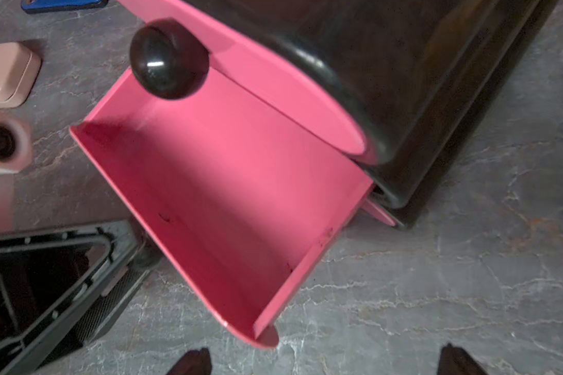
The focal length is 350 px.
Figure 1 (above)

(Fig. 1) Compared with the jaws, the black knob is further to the left in the image.
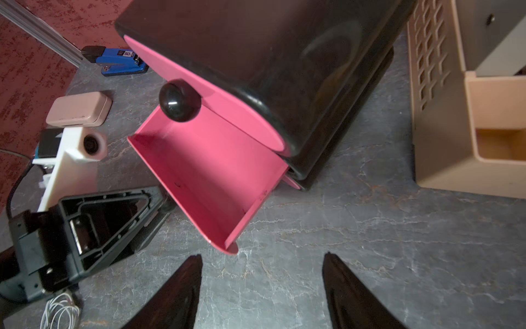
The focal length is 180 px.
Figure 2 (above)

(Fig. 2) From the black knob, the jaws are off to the right as seen in the photo.
